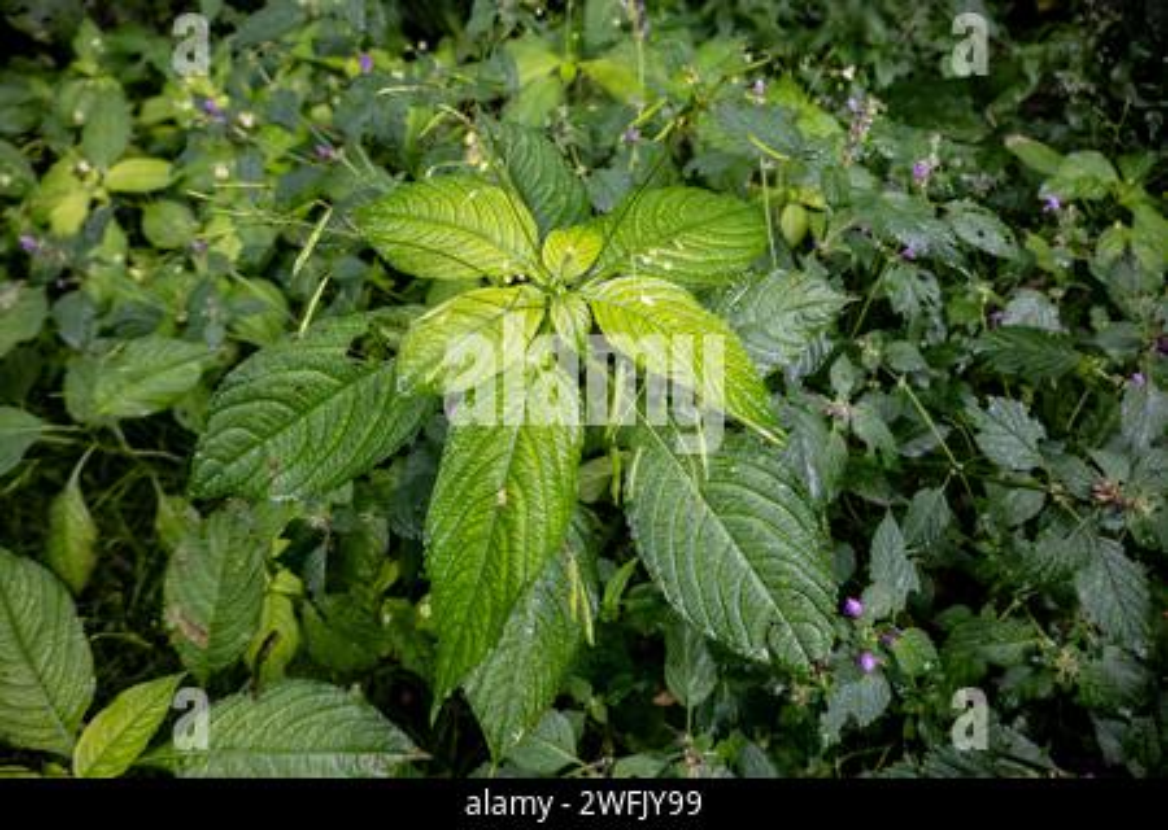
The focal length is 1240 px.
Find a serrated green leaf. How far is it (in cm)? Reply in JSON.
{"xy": [497, 520], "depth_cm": 42.6}
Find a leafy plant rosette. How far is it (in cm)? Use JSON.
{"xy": [535, 450], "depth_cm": 43.5}
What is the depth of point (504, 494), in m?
0.426
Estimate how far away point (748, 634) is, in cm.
46.1
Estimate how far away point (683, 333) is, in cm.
43.7
